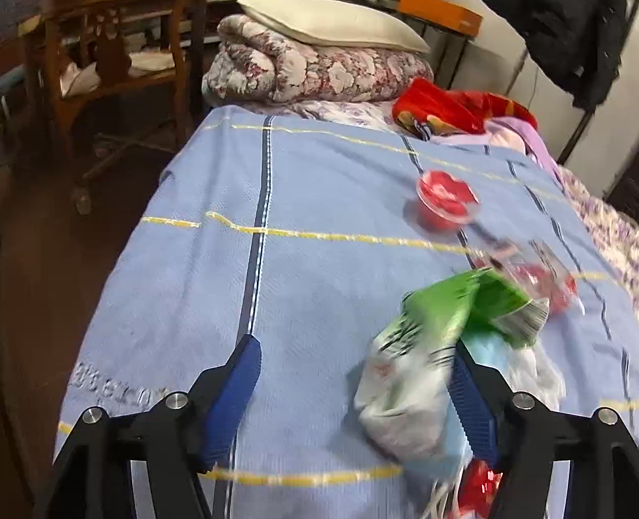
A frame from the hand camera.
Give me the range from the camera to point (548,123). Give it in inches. 39.9
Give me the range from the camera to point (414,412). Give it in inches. 4.1
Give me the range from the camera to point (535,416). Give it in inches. 2.3
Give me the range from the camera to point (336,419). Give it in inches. 5.6
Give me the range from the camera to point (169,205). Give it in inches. 8.8
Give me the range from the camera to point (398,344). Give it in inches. 5.0
